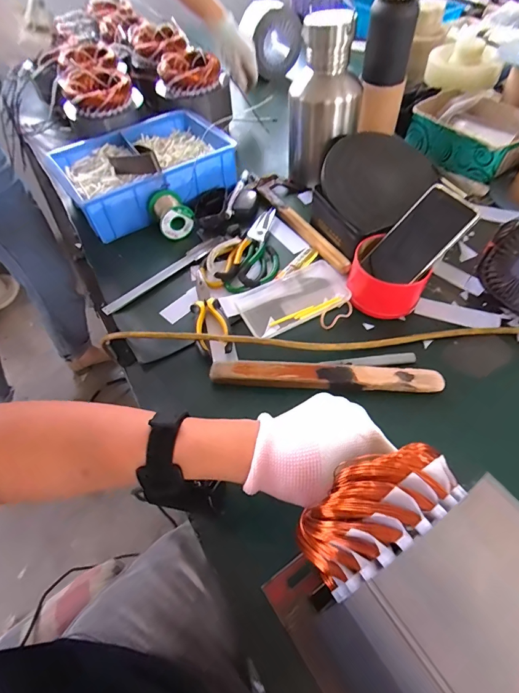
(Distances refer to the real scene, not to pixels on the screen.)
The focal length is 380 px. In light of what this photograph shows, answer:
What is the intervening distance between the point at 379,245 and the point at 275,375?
24.9cm

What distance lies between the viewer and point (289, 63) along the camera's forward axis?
103.4 centimetres

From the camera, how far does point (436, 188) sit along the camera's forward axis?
50.7cm

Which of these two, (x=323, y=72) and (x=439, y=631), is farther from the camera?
(x=323, y=72)

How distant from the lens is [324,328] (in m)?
0.526

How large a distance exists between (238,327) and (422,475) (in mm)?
356

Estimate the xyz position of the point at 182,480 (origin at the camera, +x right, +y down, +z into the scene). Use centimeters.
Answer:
(-6.2, 10.7, 30.2)

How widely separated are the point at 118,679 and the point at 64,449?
23.5cm

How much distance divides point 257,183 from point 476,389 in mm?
518

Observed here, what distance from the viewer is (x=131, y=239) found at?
0.669 meters

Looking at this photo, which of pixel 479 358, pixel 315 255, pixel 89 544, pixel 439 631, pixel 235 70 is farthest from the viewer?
pixel 89 544

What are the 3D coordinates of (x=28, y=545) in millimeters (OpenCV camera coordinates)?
(-671, 578, 1097)

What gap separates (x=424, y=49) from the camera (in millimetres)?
895

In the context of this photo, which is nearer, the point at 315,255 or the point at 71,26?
the point at 315,255

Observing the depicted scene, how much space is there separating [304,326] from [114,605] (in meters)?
0.433

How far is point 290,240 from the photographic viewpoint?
672 millimetres

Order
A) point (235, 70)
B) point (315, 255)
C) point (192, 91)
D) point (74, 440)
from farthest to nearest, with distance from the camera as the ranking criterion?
point (235, 70), point (192, 91), point (315, 255), point (74, 440)

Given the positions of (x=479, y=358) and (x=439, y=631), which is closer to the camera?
(x=439, y=631)

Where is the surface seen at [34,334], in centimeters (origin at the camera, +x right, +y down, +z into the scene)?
(-95.0, -5.1, 159.5)

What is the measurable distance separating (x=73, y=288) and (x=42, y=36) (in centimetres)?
76.1

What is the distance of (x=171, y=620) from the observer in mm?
464

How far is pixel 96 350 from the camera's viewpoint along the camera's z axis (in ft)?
4.333

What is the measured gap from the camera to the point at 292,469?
0.277 meters
